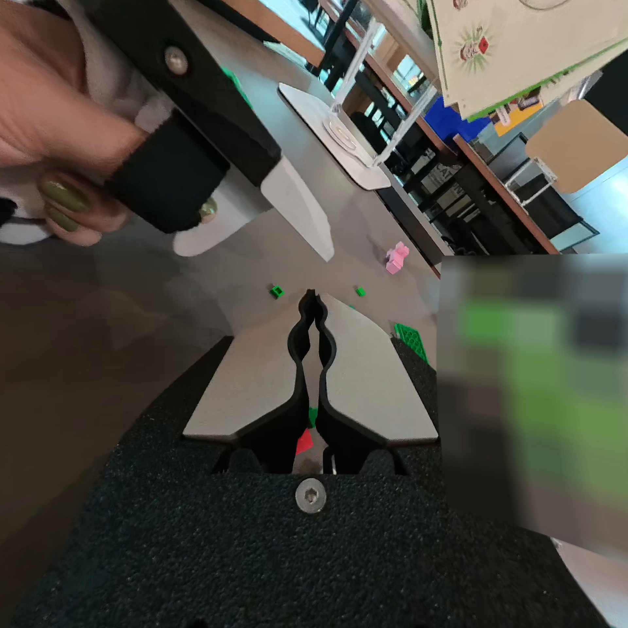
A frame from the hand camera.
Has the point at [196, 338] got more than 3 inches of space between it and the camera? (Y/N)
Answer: Y
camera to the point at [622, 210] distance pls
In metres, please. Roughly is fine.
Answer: Approximately 2.54 metres.
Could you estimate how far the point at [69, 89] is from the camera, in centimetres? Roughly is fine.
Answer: Looks like 8 centimetres.
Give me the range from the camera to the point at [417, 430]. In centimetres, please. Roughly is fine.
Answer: 6 centimetres.
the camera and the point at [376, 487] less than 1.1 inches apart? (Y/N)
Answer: N
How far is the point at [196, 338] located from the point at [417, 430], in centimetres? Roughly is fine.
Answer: Best guess: 12 centimetres.
